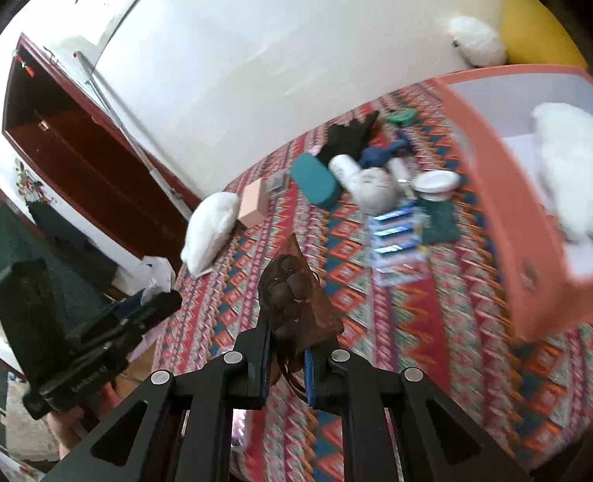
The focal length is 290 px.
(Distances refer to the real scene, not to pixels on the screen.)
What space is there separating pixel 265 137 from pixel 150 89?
19.95 inches

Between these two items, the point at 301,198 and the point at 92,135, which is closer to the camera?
the point at 301,198

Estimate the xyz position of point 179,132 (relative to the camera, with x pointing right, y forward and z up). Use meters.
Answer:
(-0.454, 0.818, 0.436)

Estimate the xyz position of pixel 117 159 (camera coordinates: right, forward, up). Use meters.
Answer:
(-1.089, 1.141, 0.520)

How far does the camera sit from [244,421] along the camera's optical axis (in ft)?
0.803

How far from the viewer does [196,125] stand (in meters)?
0.789

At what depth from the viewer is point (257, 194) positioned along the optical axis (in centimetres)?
51.2

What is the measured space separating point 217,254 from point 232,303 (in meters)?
0.177

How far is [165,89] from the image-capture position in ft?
2.214

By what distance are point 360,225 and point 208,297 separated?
32.2 cm

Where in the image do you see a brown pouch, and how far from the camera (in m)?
(295,297), 0.081 m

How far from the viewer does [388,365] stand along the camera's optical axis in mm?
205

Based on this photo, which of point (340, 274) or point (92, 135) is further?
point (92, 135)

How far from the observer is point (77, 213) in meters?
1.231

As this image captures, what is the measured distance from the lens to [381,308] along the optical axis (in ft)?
0.817

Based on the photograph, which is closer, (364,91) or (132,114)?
(364,91)

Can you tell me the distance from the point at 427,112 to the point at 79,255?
7.754ft

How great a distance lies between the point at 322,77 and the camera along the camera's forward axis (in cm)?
61.8
